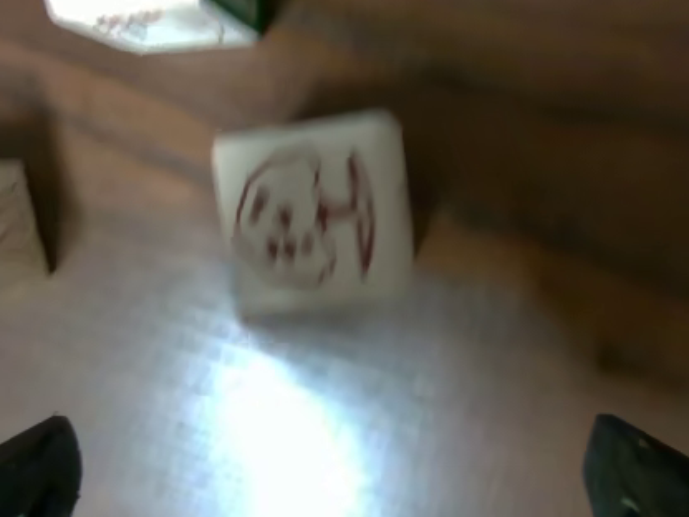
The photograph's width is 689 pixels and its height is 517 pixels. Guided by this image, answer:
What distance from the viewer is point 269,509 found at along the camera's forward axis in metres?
0.135

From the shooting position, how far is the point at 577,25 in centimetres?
10.5

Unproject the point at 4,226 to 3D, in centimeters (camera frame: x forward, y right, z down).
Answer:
(12.3, -8.1, -0.8)

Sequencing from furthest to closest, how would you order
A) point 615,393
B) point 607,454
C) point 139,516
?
point 139,516 → point 615,393 → point 607,454

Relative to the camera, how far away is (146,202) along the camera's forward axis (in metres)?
0.128

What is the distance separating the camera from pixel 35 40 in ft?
0.416

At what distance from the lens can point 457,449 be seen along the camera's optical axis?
4.85 inches

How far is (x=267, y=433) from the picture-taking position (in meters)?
0.132

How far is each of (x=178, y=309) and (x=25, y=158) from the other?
0.055 metres

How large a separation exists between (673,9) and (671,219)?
3.9cm

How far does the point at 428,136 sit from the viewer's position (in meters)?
0.113

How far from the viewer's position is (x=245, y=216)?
0.302 feet

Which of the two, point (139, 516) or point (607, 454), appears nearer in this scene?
point (607, 454)

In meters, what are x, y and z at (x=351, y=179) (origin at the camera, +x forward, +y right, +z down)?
(0.088, 0.001, -0.013)

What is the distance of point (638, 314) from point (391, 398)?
55 millimetres

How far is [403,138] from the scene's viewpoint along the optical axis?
0.115 metres

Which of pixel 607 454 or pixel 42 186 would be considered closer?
pixel 607 454

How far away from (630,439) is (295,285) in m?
0.059

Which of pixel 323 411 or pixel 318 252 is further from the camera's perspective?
pixel 323 411

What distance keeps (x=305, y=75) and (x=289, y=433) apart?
3.30 inches

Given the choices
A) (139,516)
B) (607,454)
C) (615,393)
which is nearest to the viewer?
(607,454)

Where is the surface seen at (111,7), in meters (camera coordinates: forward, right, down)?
(0.091, -0.040, -0.043)

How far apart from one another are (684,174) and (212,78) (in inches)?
3.90
